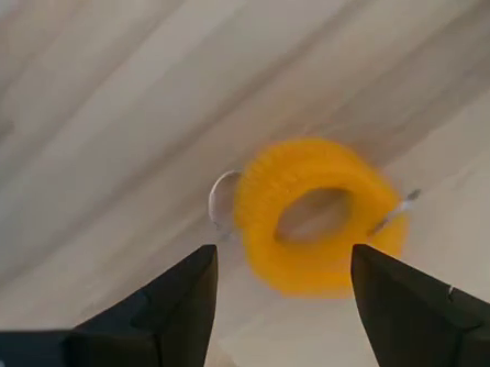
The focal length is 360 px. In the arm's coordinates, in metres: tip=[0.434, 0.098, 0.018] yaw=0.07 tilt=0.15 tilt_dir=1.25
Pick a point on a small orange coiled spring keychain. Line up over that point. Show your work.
Small orange coiled spring keychain: at (318, 214)
Going straight down, the gripper lands at: (281, 246)
Error right in the picture: about 0.014 m
Error up in the picture: about 0.010 m
Picture right, in the arm's axes = (cos(yaw), sin(yaw)) = (cos(0.07), sin(0.07)) = (0.998, 0.070)
Picture up, in the arm's axes = (-sin(yaw), cos(yaw)) = (-0.070, 0.998)
Move = error right * picture right + error up * picture up = 0.014 * (0.998, 0.070) + 0.010 * (-0.070, 0.998) = (0.013, 0.011) m
New position = tip + move = (0.434, 0.098) + (0.013, 0.011) = (0.447, 0.109) m
Length of the move = sqrt(0.013^2 + 0.011^2) = 0.017 m
Lined up before moving (within 0.02 m)? 0.017 < 0.02, so yes
